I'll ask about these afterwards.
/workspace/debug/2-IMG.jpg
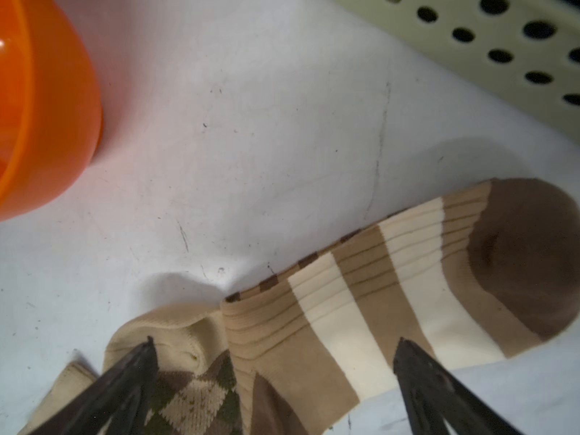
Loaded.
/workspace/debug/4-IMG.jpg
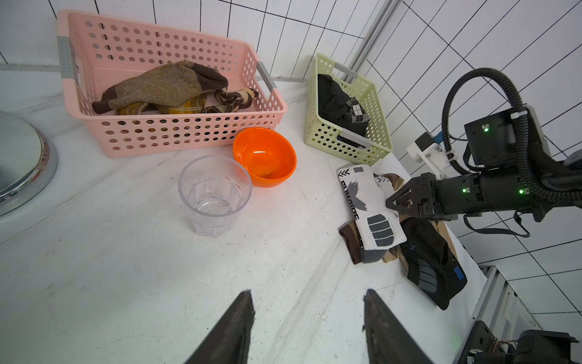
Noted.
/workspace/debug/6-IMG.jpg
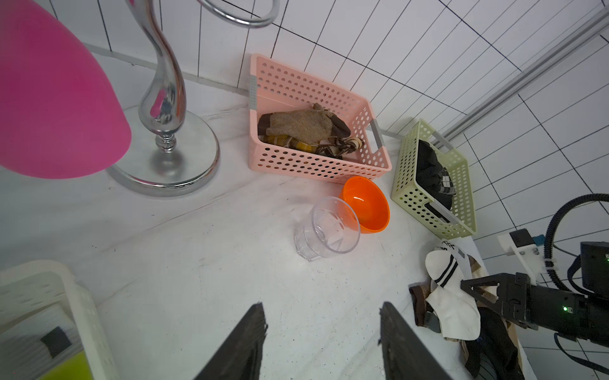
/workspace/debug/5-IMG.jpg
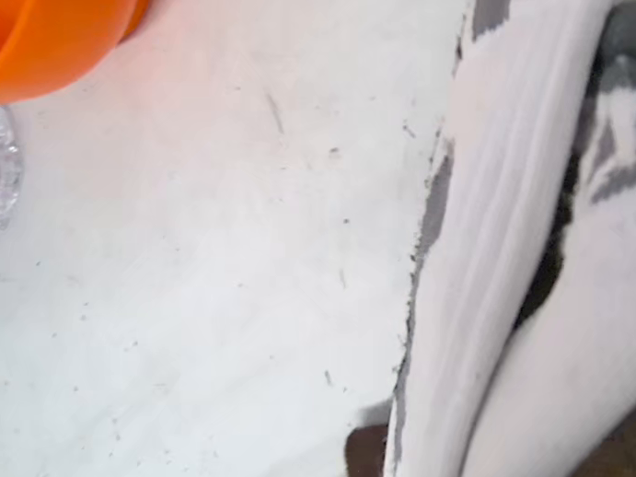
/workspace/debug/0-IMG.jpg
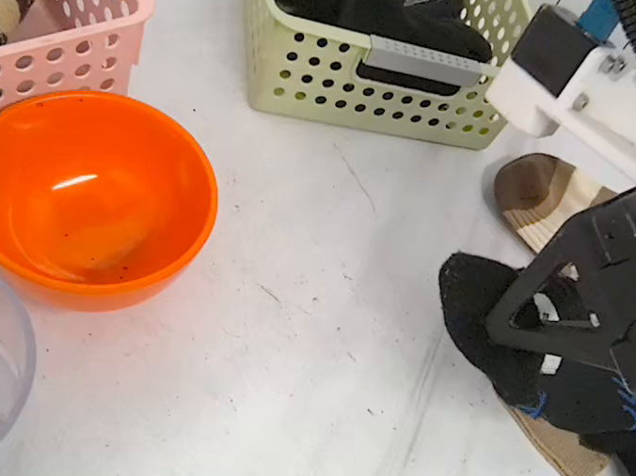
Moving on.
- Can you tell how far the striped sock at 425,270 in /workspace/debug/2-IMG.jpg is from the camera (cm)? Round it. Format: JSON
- {"result_cm": 11}
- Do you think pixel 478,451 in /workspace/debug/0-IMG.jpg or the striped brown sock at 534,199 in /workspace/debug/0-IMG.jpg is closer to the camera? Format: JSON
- {"result": "pixel 478,451 in /workspace/debug/0-IMG.jpg"}
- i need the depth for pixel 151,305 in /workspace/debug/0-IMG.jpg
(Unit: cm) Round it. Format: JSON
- {"result_cm": 34}
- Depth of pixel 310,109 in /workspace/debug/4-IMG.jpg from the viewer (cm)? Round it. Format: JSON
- {"result_cm": 49}
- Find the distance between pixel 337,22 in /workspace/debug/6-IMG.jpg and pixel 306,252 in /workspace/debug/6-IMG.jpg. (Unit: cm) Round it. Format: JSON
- {"result_cm": 41}
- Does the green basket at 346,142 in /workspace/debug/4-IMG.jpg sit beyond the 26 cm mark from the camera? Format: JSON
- {"result": true}
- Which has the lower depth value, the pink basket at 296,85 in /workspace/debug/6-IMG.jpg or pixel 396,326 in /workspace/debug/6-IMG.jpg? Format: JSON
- {"result": "pixel 396,326 in /workspace/debug/6-IMG.jpg"}
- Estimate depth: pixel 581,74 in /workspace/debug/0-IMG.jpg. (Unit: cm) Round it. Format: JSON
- {"result_cm": 25}
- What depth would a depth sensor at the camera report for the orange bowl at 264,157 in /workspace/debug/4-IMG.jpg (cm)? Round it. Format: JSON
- {"result_cm": 39}
